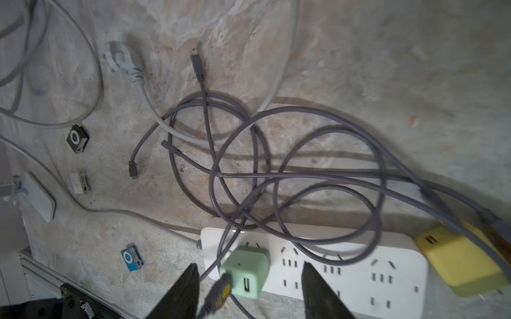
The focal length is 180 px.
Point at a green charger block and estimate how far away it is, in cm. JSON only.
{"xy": [247, 263], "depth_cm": 18.8}
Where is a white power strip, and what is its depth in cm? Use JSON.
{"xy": [378, 286], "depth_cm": 17.0}
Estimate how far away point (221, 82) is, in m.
0.22
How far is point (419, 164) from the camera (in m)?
0.17
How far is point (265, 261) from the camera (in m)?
0.20
